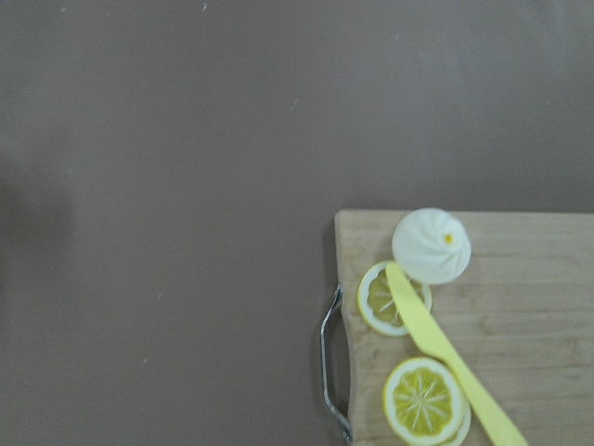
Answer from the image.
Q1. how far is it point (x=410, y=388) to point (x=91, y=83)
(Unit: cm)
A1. Just about 34.0 centimeters.

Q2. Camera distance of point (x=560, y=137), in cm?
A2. Approximately 40.4 centimeters.

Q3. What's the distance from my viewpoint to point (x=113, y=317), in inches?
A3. About 12.1 inches.

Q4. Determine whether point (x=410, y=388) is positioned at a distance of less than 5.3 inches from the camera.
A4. no

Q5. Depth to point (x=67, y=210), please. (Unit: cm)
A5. 32.2 centimeters or so.

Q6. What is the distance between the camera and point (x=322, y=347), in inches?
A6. Roughly 12.6 inches from the viewpoint.

